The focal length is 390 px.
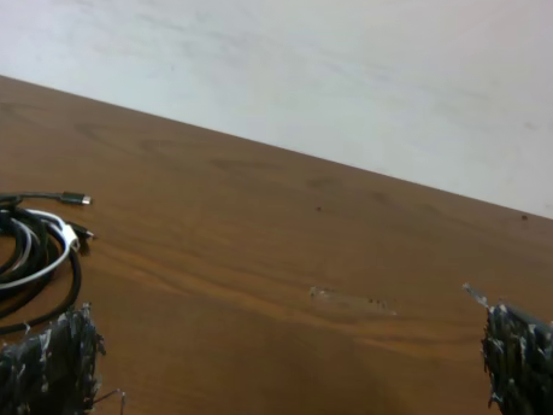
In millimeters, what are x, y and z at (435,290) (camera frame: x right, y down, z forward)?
(162, 84, 395)

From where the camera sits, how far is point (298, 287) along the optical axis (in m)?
0.356

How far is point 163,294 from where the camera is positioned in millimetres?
316

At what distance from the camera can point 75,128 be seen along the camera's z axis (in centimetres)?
52.5

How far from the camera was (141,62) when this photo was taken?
58.2 cm

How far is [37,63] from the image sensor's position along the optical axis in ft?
1.997

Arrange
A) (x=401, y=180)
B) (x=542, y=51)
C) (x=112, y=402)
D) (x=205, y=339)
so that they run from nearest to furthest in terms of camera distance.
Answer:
(x=112, y=402) → (x=205, y=339) → (x=542, y=51) → (x=401, y=180)

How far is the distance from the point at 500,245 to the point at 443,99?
0.212 meters

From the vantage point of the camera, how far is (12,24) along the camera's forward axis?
0.585 metres

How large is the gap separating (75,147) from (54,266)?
23.6 centimetres

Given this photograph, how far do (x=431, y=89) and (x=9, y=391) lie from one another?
573mm

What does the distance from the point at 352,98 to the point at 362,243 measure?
9.15 inches

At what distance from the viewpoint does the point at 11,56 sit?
610 mm

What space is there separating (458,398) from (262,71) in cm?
46.1

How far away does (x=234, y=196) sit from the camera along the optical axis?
467 millimetres

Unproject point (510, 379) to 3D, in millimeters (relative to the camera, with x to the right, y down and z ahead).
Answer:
(47, 34, 78)

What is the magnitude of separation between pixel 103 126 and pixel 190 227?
25.6cm

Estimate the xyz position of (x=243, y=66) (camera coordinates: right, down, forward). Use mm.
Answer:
(-47, -203, 562)

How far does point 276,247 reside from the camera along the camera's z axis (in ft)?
1.308

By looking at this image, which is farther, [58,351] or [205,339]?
[205,339]

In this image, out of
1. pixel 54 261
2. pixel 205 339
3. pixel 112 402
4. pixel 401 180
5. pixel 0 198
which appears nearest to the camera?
pixel 112 402

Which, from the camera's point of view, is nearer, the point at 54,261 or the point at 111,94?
the point at 54,261
